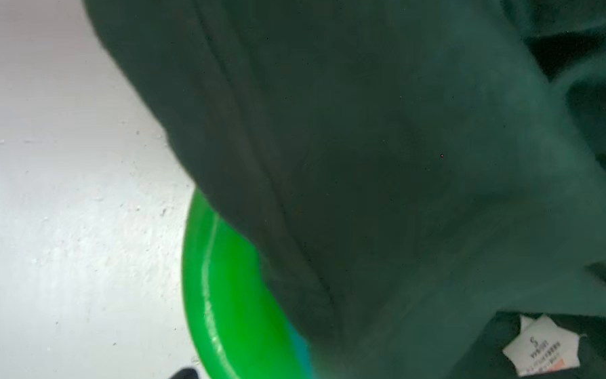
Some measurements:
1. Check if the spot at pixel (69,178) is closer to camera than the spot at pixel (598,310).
Nope
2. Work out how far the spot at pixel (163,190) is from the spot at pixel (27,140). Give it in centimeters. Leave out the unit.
5
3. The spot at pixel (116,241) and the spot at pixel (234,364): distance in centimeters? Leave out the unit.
11
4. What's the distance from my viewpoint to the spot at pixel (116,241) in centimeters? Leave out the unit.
22
